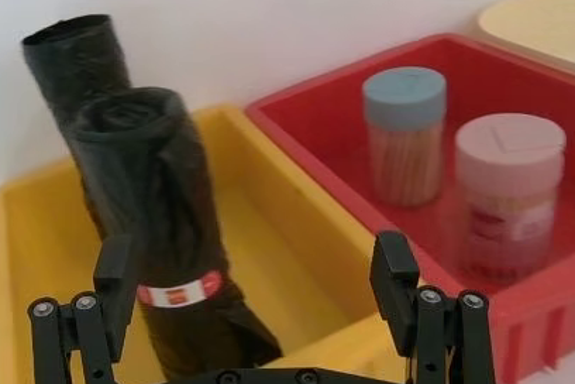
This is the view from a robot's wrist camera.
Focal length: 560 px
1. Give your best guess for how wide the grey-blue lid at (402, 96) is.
1.9 in
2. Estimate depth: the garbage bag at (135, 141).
7.1 in
